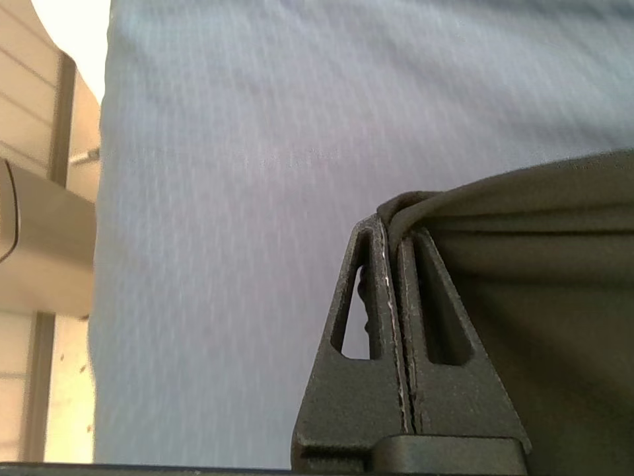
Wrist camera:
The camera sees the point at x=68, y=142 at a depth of 45.9 in.
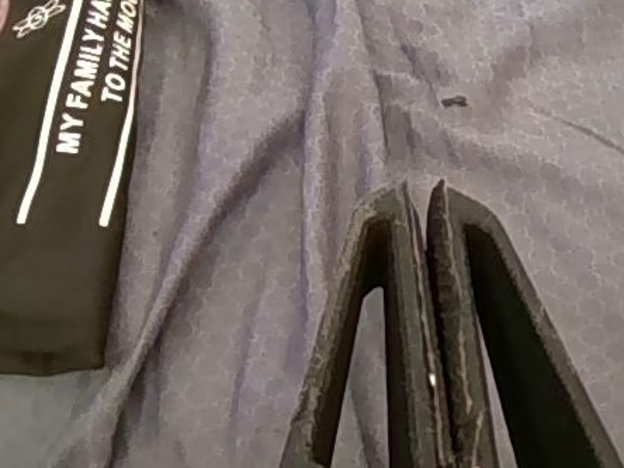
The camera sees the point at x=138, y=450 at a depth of 8.9 in.
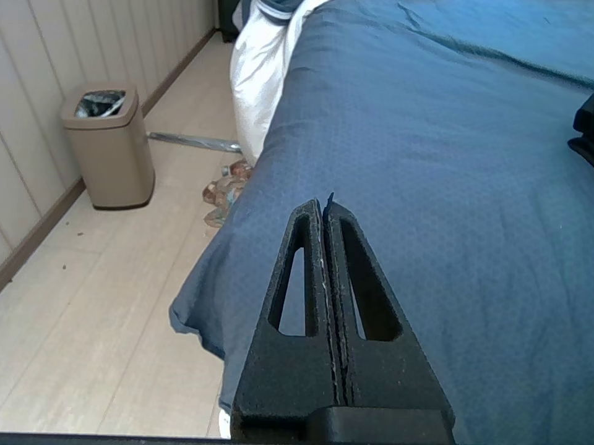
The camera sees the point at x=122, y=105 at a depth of 43.3 in.
